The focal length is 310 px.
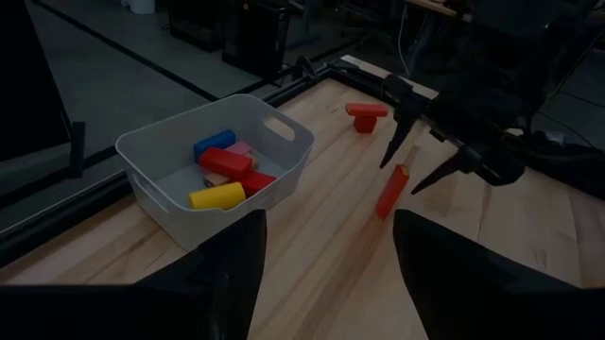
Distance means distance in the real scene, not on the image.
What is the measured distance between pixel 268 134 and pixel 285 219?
0.127 meters

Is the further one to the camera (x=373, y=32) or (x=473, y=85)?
(x=373, y=32)

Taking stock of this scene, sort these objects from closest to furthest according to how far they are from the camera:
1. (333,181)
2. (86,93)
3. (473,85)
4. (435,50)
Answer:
(473,85)
(333,181)
(86,93)
(435,50)

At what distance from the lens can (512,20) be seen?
27.5 centimetres

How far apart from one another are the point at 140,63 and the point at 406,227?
273.1cm

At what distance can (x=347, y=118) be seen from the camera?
1.962 ft

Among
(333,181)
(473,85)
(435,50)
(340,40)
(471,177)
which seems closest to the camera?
(473,85)

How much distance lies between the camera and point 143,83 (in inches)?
84.30

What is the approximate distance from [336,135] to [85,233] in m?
0.389

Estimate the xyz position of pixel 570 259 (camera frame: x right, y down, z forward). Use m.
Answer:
(0.377, 0.122, 0.430)

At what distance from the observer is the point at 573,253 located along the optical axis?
17.30 inches

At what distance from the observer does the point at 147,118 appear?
1861 mm

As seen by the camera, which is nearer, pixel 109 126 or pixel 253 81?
pixel 109 126

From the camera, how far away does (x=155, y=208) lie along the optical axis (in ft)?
1.041

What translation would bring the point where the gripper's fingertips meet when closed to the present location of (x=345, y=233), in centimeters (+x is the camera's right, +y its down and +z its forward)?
(4.1, 5.7, 27.5)

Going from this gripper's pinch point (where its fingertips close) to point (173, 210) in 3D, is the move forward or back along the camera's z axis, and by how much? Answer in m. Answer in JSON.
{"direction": "forward", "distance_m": 0.169}

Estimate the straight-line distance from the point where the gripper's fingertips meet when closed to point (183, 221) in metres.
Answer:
0.218

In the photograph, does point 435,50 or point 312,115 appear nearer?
point 312,115

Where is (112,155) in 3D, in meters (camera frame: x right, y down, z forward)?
(-0.988, -0.092, 1.564)

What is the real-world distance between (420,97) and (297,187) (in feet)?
0.643

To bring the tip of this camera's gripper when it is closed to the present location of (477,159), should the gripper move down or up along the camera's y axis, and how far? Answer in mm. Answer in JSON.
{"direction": "up", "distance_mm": 34}

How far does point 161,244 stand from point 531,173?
648mm

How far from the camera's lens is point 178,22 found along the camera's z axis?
9.134 ft

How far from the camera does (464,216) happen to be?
45.4cm

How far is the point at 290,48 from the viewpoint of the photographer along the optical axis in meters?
3.074

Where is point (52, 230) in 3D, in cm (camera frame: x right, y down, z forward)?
(-25.2, 5.8, 30.2)

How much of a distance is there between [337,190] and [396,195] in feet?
0.280
